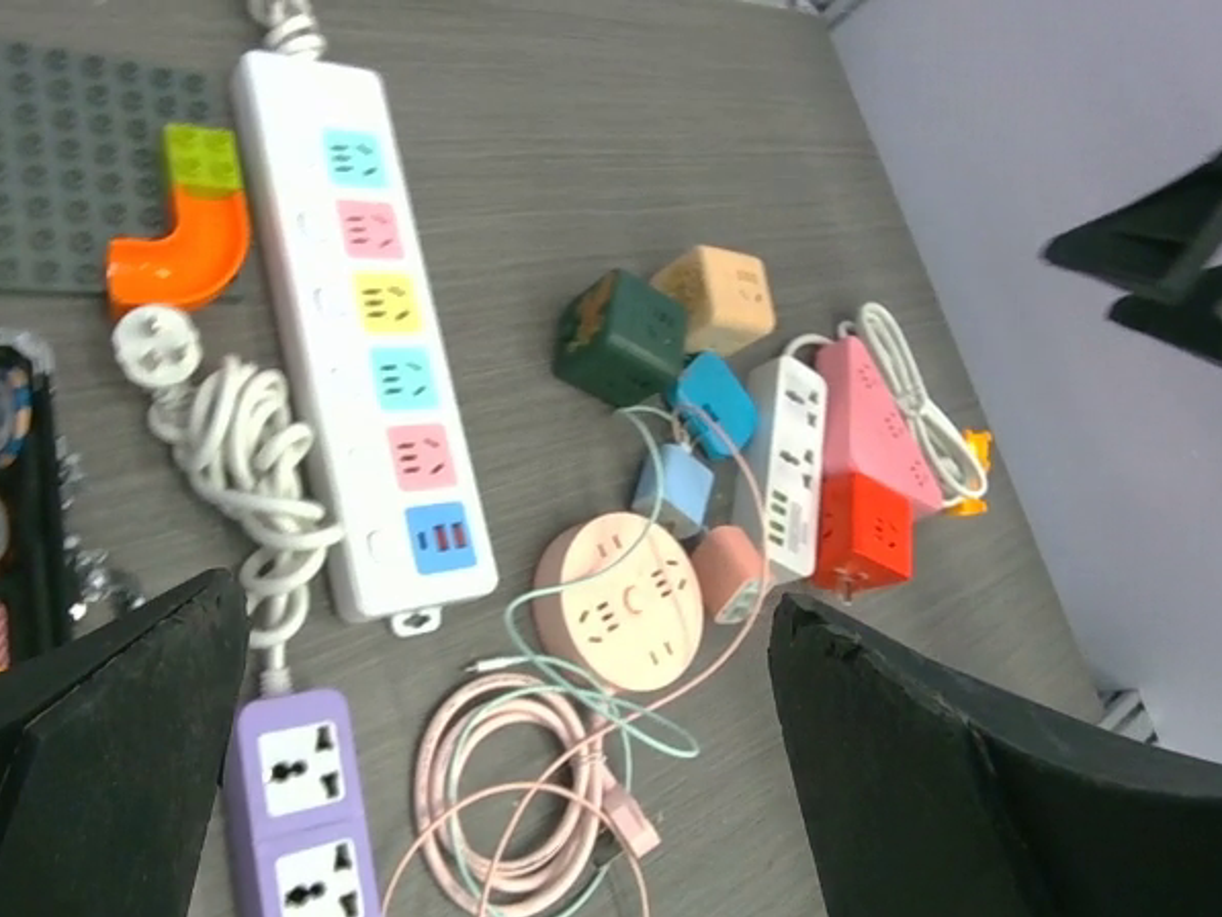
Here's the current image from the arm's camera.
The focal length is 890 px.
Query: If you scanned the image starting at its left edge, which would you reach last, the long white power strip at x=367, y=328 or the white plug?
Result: the long white power strip
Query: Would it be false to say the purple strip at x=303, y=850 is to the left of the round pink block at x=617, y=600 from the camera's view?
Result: no
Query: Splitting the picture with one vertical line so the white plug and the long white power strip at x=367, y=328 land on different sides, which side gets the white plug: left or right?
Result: left
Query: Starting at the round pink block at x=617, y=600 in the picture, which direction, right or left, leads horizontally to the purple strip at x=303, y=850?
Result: left
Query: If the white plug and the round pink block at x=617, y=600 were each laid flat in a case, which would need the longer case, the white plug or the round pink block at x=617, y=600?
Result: the round pink block
